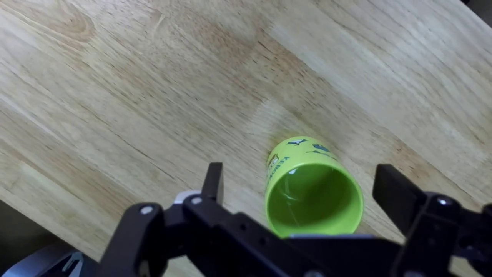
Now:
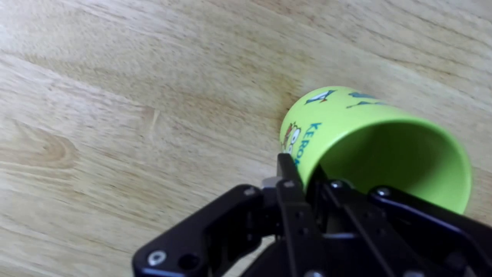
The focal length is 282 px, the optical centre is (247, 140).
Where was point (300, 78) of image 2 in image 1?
[272, 20]
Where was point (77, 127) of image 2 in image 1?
[100, 11]
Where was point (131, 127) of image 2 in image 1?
[140, 22]
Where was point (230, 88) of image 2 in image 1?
[220, 13]
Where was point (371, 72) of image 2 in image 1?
[323, 30]
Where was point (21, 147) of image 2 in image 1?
[54, 15]
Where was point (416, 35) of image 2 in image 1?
[360, 11]
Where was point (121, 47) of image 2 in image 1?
out of view
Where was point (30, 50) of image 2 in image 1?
out of view
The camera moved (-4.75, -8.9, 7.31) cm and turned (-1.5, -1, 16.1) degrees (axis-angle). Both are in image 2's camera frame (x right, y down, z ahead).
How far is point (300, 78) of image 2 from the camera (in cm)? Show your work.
Match in image 1: (272, 20)
Lens distortion: small
Without the rotation = (272, 20) rotated by (1.5, 1, -16.1) degrees = (241, 8)
Parallax in y = 8 - 78 = -70 px
Pixels from centre = 8 - 140 = -132 px
Depth = (focal length * move down - pixels from centre * move ahead) / parallax = (282 * (-8.9) - (-132) * 7.31) / (-70) = (-2509.8 - (-964.92)) / (-70) = -1544.88 / (-70) = 22.1 cm
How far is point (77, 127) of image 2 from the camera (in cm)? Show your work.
Match in image 1: (100, 11)
Lens distortion: small
Without the rotation = (100, 11) rotated by (1.5, 1, -16.1) degrees = (74, 49)
Parallax in y = 49 - 127 = -78 px
Pixels from centre = 49 - 140 = -91 px
Depth = (focal length * move down - pixels from centre * move ahead) / parallax = (282 * (-8.9) - (-91) * 7.31) / (-78) = (-2509.8 - (-665.21)) / (-78) = -1844.59 / (-78) = 23.6 cm
